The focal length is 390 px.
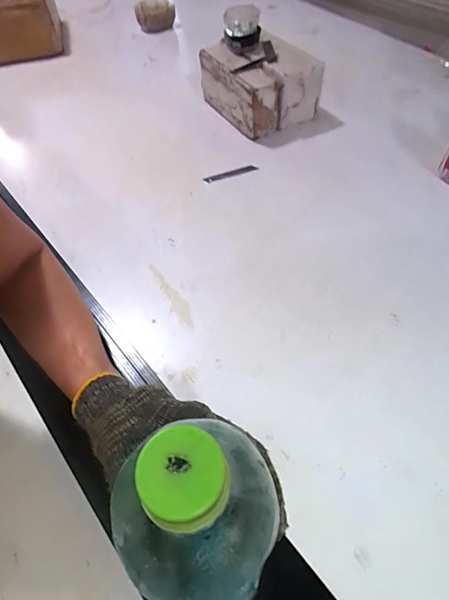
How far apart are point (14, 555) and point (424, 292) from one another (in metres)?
0.556

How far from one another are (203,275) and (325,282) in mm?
177

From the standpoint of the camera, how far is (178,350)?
49.8cm

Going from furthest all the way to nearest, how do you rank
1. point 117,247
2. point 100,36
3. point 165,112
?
point 100,36 → point 165,112 → point 117,247

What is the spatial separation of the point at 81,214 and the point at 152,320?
28.1cm

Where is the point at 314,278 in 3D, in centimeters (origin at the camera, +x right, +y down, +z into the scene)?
(12.8, -3.1, 55.3)

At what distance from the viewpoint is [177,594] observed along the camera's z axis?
7.45 inches

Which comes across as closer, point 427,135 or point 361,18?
point 427,135

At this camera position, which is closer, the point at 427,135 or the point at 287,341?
the point at 287,341

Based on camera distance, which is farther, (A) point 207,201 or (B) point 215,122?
(B) point 215,122

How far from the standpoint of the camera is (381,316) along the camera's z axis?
1.667 ft

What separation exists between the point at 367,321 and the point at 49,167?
64.1cm

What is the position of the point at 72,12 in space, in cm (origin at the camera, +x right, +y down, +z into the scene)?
(-46.7, -88.1, 119.0)

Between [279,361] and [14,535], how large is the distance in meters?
0.336

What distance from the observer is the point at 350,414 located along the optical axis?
445mm

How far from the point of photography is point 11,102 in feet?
2.928

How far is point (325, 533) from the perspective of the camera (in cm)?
37.8

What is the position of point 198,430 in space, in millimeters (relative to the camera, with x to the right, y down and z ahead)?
(-9, 45, 133)

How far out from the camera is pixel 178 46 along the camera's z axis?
1.065 m

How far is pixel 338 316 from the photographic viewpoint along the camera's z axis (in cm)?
51.4

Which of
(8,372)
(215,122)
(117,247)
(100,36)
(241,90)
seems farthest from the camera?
(100,36)

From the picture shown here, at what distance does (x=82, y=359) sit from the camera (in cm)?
33.6

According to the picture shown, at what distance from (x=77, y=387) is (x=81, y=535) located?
7.35 inches
